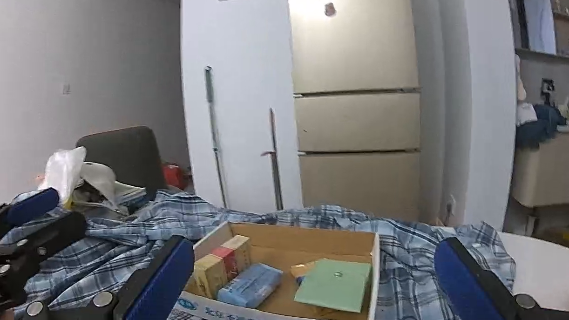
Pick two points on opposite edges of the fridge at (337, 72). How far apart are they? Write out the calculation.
Real size ≈ 51.2 cm
Edge pixels: (292, 75), (417, 67)
Size in pixels = √((417 − 292)² + (75 − 67)²) = 125 px
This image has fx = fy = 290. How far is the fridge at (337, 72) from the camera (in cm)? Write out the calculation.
Distance from the camera = focal length × real size ÷ size in pixels = 290 × 51.2 ÷ 125 = 118.8 cm
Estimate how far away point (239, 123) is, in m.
1.800
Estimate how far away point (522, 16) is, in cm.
166.6
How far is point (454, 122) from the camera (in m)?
1.377
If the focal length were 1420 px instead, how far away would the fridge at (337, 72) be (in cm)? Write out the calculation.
Distance from the camera = focal length × real size ÷ size in pixels = 1420 × 51.2 ÷ 125 = 581.6 cm
